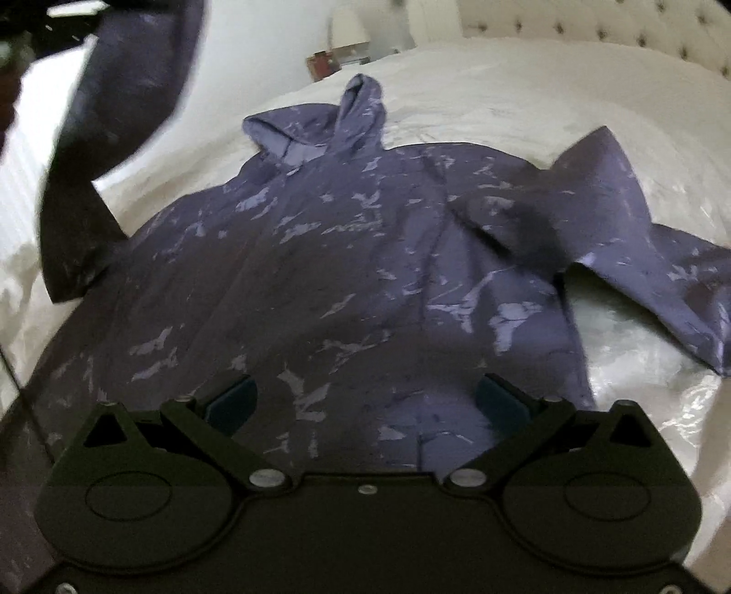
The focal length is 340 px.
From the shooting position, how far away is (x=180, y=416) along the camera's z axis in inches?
3.00

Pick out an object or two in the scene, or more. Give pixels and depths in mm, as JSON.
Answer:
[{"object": "purple hooded jacket", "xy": [346, 273], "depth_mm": 215}]

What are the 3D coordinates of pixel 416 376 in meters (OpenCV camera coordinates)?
(0.020, 0.031, 0.149)

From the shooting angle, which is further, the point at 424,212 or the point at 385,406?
the point at 424,212

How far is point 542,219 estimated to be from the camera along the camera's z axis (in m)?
0.153

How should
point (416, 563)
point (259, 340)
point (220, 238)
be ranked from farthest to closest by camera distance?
point (220, 238)
point (259, 340)
point (416, 563)

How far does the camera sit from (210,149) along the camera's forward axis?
630mm

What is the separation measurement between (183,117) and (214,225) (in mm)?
1300

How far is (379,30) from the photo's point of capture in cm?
127.6

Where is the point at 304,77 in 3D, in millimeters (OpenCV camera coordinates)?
(-342, -1163, 1432)

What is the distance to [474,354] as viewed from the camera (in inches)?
5.95

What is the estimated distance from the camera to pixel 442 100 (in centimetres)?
48.7

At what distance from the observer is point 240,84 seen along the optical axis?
1255 mm

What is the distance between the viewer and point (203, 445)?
0.066m

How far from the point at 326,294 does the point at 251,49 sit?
1.637 metres

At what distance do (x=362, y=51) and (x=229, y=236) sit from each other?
1.627 meters

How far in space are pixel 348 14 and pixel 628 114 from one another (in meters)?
1.491

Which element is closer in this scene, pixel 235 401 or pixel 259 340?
pixel 235 401
